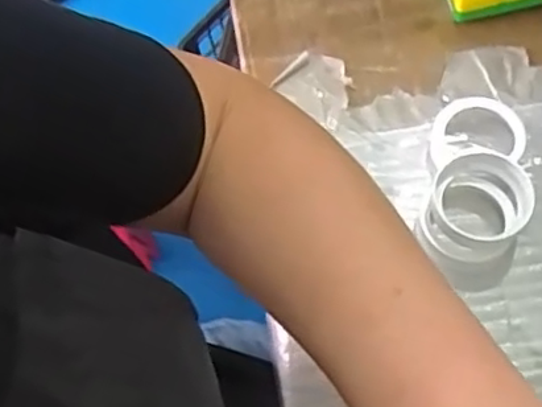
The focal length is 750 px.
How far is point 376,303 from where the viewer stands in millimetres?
261

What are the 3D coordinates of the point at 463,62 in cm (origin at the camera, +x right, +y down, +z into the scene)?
(12.1, -8.8, 46.1)

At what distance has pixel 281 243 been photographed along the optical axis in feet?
0.93

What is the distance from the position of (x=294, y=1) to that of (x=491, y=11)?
127 millimetres

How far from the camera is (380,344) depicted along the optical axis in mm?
253

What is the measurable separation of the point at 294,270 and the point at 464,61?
0.24 m

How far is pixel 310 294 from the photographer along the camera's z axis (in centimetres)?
27.8

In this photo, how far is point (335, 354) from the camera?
0.888 ft

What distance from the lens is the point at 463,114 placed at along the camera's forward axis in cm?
43.9

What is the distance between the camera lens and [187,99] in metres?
0.31

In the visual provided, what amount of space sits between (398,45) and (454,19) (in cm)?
4.0

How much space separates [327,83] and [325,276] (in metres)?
0.22

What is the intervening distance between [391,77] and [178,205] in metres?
0.19

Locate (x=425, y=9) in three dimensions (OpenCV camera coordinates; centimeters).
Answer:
(10.2, -12.7, 48.7)

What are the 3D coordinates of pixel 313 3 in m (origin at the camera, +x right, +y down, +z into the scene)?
(0.029, -0.131, 0.494)

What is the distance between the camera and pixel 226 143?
311mm

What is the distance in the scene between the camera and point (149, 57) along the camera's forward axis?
31.5cm
